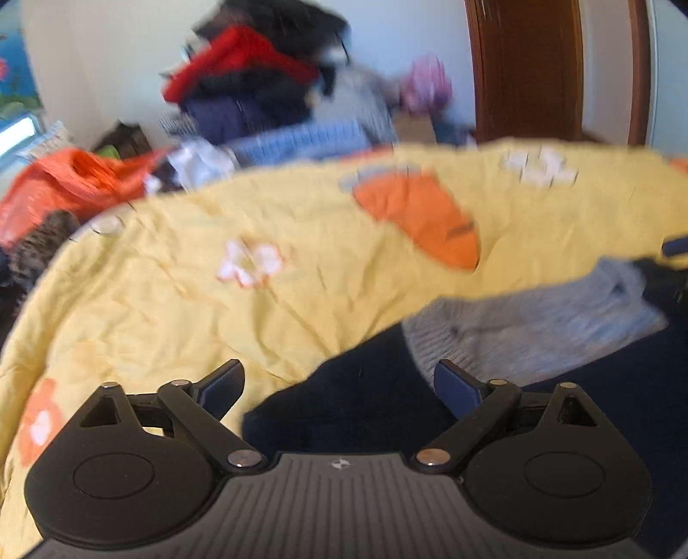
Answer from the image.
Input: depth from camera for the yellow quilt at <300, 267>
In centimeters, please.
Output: approx. 25.0 centimeters
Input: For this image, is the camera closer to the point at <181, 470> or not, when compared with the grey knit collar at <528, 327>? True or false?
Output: true
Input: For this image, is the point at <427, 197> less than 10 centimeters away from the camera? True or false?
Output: false
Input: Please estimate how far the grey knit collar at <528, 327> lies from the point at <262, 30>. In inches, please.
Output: approx. 61.1 inches
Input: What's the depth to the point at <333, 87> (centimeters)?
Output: approx. 131.6 centimeters
